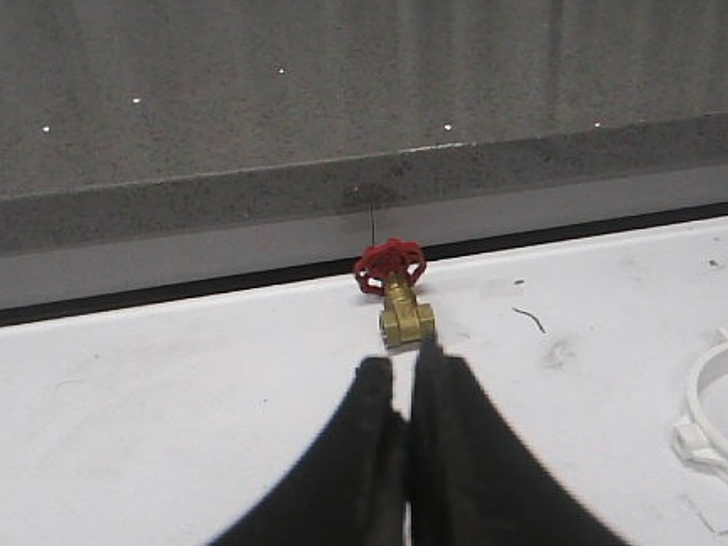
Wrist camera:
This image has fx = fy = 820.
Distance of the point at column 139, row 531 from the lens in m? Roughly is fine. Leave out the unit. 0.44
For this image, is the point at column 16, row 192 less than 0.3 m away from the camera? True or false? false
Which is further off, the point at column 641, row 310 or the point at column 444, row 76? point at column 444, row 76
